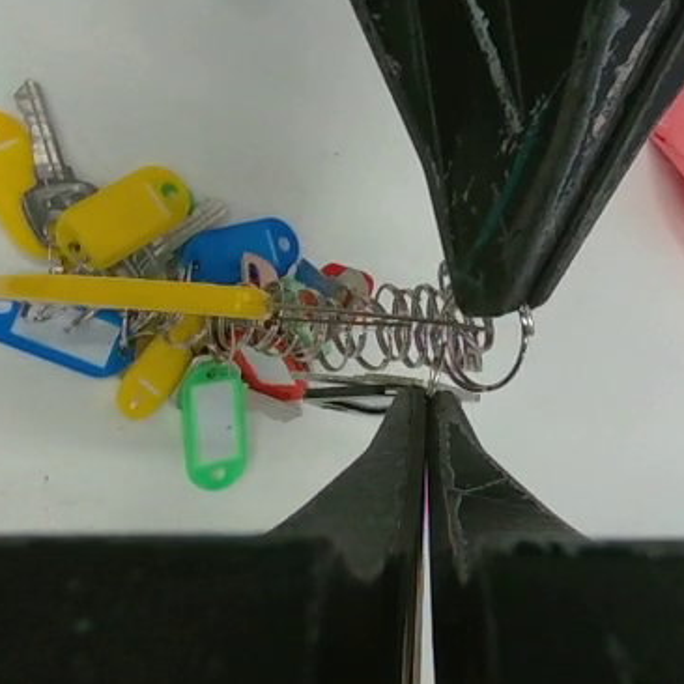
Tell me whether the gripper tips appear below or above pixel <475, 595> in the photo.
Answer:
Above
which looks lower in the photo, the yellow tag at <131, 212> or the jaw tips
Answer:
The jaw tips
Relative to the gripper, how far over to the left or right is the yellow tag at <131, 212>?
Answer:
0.098 m left
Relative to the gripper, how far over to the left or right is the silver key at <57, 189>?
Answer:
0.118 m left
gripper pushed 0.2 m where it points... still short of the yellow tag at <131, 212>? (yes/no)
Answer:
No
